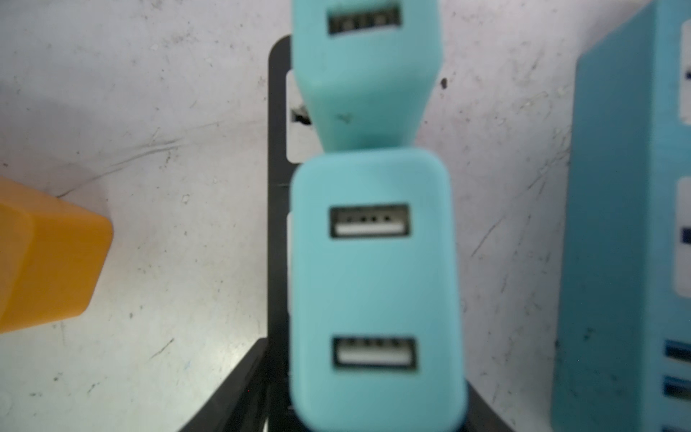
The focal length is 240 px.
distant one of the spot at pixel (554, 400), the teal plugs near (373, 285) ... The spot at pixel (554, 400).
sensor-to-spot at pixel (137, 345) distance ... 0.12 m.
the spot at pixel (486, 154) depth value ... 0.11 m.
